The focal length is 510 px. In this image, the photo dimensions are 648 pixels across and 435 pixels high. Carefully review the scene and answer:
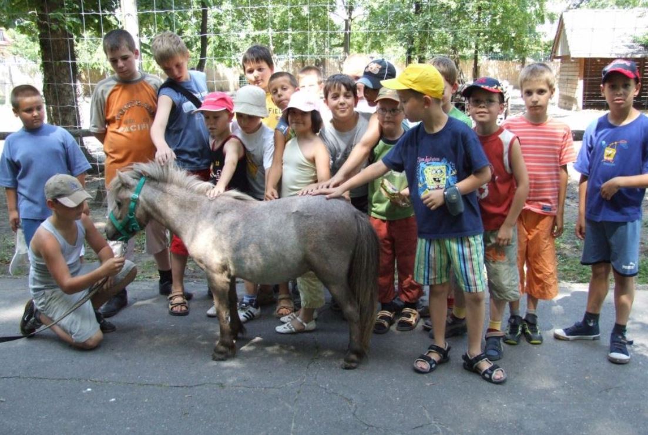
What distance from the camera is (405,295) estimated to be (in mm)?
4125

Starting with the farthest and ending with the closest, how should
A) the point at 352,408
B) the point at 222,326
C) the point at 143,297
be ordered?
the point at 143,297 > the point at 222,326 > the point at 352,408

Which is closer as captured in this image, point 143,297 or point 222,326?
point 222,326

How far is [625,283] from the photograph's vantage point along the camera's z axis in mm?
3455

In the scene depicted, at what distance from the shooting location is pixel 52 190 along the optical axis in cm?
352

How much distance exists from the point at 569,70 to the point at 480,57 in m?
11.9

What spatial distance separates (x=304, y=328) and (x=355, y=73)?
233 centimetres

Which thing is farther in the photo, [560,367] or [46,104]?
[46,104]

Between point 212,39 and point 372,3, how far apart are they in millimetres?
5763

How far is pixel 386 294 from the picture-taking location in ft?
13.6

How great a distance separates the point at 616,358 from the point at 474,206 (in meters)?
1.44

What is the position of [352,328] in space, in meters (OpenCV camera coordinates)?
(0.20, 0.75, 3.50)

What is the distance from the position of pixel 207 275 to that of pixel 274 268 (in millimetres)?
487

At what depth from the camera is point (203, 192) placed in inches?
146

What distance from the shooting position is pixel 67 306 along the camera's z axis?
12.7 ft

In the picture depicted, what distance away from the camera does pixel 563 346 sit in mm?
3705

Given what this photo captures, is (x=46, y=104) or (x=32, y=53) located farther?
(x=32, y=53)

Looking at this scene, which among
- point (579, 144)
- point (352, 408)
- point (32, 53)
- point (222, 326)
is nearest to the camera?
point (352, 408)

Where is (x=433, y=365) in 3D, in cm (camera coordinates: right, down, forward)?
(72, 98, 339)

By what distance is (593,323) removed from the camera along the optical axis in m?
3.73

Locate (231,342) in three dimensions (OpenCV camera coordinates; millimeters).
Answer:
(-660, 887, 3654)

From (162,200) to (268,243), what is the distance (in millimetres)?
855

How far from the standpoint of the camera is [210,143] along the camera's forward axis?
4.33 metres
